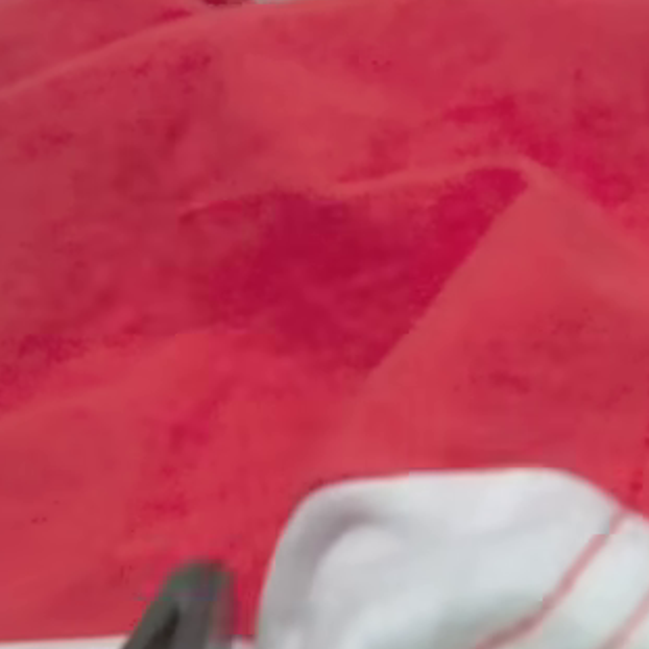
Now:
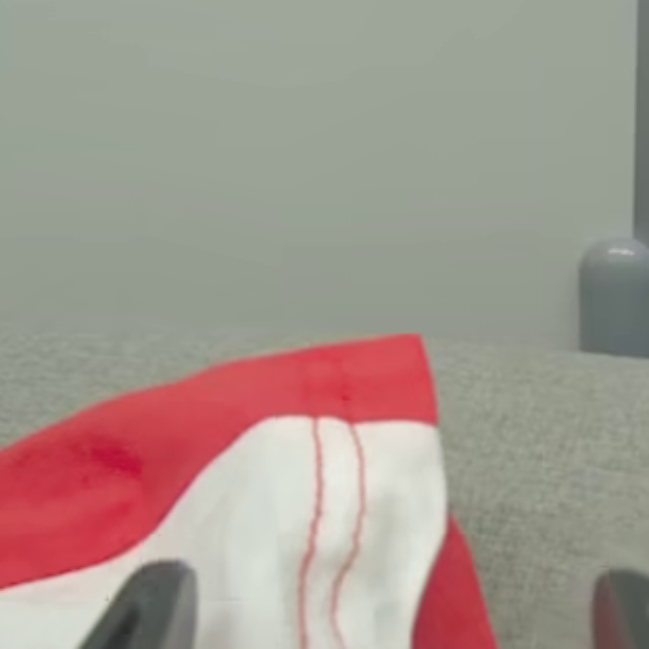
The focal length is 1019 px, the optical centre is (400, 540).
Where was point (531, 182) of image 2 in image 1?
out of view
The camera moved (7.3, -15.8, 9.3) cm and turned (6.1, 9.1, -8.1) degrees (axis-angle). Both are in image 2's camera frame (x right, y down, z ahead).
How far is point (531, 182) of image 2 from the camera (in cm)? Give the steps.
In image 1: out of view, so can't triangulate
Depth by eye: about 49.9 cm
